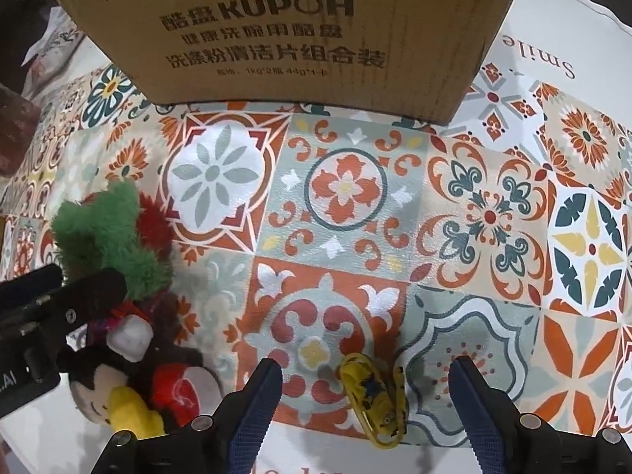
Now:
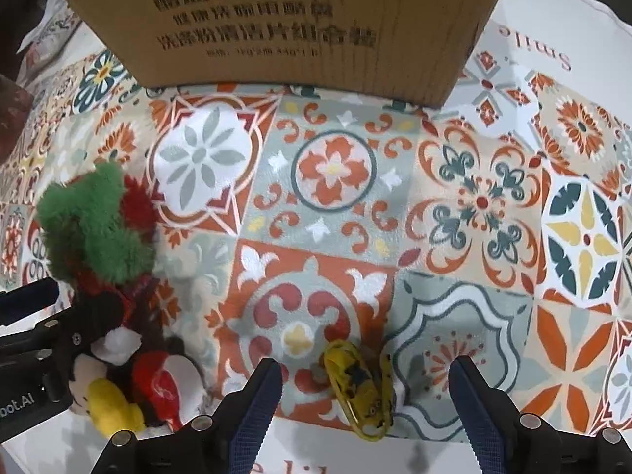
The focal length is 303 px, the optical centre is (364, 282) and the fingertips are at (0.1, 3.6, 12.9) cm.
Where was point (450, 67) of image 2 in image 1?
[458, 85]
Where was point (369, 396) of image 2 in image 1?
[384, 406]
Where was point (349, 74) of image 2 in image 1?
[358, 92]
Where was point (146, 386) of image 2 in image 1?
[166, 394]
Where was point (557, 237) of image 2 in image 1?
[563, 249]
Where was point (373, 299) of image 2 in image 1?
[386, 313]
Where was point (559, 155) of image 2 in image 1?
[564, 166]
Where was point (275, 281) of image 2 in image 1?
[292, 297]
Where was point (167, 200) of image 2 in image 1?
[182, 218]
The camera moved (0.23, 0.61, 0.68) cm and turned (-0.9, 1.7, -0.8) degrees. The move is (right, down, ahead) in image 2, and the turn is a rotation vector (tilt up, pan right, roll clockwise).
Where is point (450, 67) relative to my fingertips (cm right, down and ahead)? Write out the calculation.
Match in image 1: (458, 85)
Lens distortion: too large to triangulate
Estimated depth ≈ 12.4 cm
Right of the camera ≈ 4.5 cm
Down from the camera ≈ -11.2 cm
Offset = (right, down, depth) - fingertips = (4.5, -11.2, 12.4) - (0.1, 3.6, 12.9) = (4.4, -14.8, -0.5) cm
Would the fingertips close on that exact spot? no
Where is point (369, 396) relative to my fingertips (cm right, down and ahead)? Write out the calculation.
Match in image 1: (384, 406)
Lens distortion: small
Corrected for the turn = (384, 406) rotated by (0.9, -1.7, 0.8) degrees = (373, 401)
Shift in y = 401 - 396 = 5 px, too small to triangulate
Estimated depth ≈ 14.1 cm
Right of the camera ≈ 0.3 cm
Down from the camera ≈ 5.5 cm
Offset = (right, down, depth) - fingertips = (0.3, 5.5, 14.1) - (0.1, 3.6, 12.9) = (0.2, 1.9, 1.2) cm
Would the fingertips close on that exact spot? no
